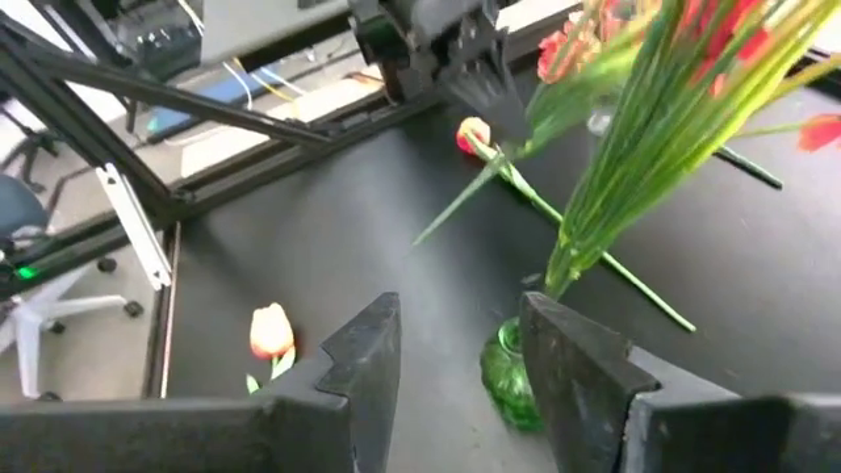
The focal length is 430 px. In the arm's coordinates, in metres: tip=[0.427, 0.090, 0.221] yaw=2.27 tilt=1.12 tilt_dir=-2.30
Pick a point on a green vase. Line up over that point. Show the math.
Green vase: at (506, 375)
Where the gripper would land: below the picture
Error right in the picture ≈ -0.010 m
Error up in the picture ≈ 0.059 m
Picture right, in the arm's axes = (cos(yaw), sin(yaw)) = (cos(2.27), sin(2.27)) = (-0.644, 0.765)
Picture up, in the arm's axes = (-sin(yaw), cos(yaw)) = (-0.765, -0.644)
Move = error right × picture right + error up × picture up = -0.010 × (-0.644, 0.765) + 0.059 × (-0.765, -0.644) = (-0.039, -0.046) m
New position = tip + move = (0.427, 0.090) + (-0.039, -0.046) = (0.388, 0.044) m
Distance to move = √((-0.039)² + (-0.046)²) = 0.060 m
Already lined up (within 0.02 m)? 0.060 ≥ 0.02, so no
